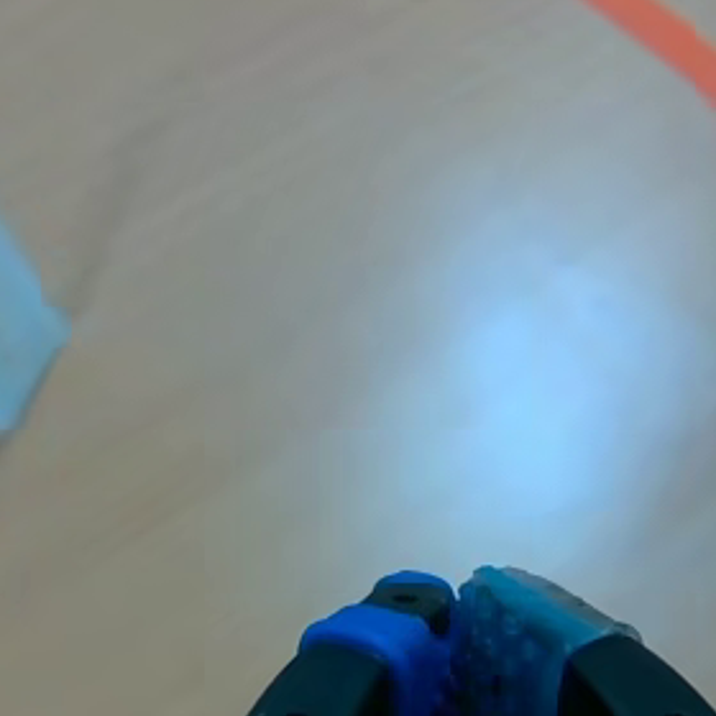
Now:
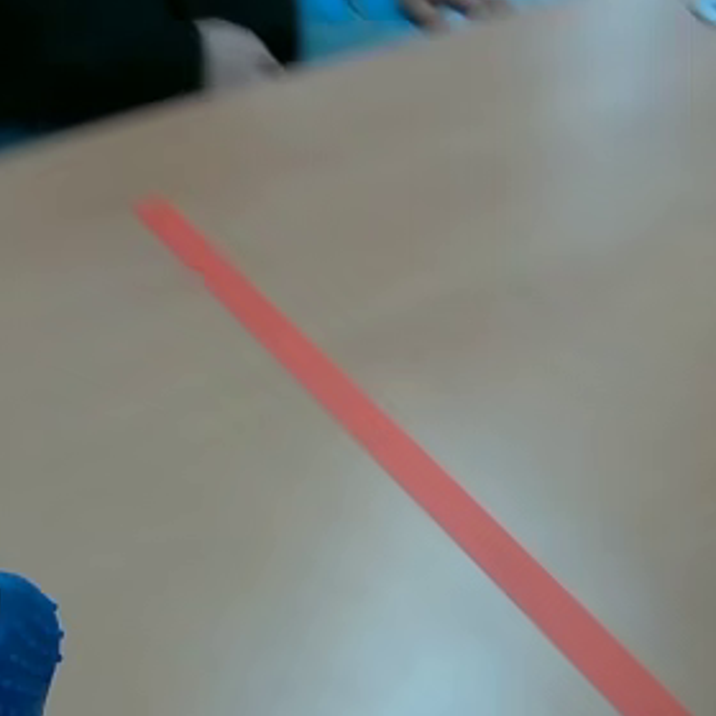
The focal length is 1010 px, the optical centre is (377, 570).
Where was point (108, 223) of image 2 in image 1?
out of view
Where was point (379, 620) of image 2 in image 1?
[688, 198]
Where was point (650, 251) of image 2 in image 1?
out of view
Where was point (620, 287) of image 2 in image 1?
out of view
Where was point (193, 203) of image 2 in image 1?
out of view
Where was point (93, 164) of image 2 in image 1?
out of view
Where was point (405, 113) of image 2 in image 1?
out of view
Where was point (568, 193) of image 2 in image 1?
out of view
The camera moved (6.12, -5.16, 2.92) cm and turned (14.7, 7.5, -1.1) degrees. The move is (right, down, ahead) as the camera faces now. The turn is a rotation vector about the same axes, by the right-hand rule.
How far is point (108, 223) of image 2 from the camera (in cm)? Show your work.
Match in image 1: out of view, so can't triangulate
Depth ≈ 49.2 cm
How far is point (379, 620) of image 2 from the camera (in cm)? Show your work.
Match in image 1: (688, 198)
Lens distortion: small
Corrected for the turn = (688, 198) rotated by (-14.7, -7.5, 1.1) degrees = (539, 483)
Parallax in x = 539 - 379 = 160 px
Pixels from centre = 539 - 377 = 162 px
Depth = (focal length * move right - pixels from centre * move ahead) / parallax = (1010 * 6.12 - 162 * 2.92) / 160 = (6181.2 - 473.04) / 160 = 5708.16 / 160 = 35.7 cm
